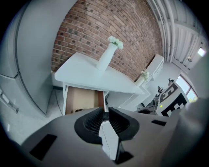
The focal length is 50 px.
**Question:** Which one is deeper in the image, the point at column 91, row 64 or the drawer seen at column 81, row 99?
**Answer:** The point at column 91, row 64

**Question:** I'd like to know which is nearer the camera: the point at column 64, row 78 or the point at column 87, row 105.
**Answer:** The point at column 64, row 78

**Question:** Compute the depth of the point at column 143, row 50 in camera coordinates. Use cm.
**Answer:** 90 centimetres

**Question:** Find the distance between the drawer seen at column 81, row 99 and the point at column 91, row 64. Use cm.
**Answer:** 33 centimetres

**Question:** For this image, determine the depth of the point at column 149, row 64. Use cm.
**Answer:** 136 centimetres

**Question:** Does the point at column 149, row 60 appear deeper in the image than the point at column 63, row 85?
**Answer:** Yes

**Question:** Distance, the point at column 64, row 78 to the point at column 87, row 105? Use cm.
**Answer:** 31 centimetres

